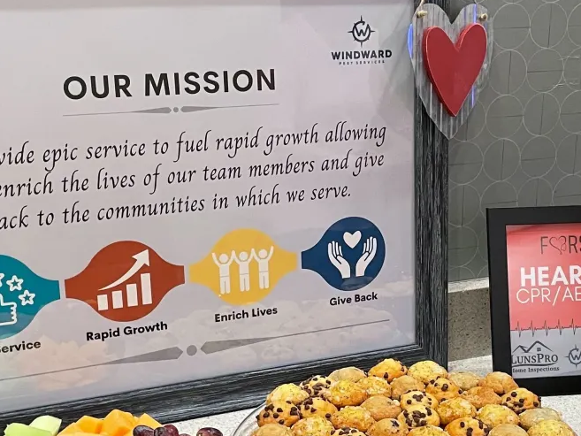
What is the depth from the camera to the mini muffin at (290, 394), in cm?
117.2
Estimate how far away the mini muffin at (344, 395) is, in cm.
118.3
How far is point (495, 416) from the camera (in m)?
1.14
